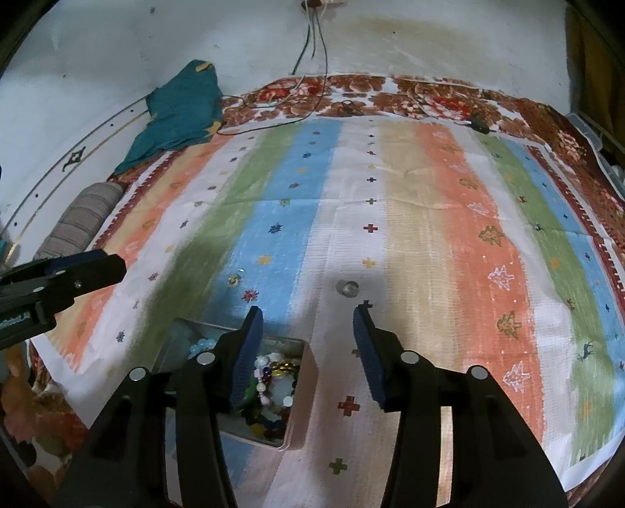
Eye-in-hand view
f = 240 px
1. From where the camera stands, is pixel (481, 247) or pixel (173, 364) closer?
pixel (173, 364)
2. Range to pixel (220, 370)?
roughly 7.3 cm
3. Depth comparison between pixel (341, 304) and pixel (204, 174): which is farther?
pixel (204, 174)
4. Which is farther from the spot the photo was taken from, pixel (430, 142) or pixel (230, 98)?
pixel (230, 98)
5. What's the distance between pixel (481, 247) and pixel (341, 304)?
roughly 21.8 cm
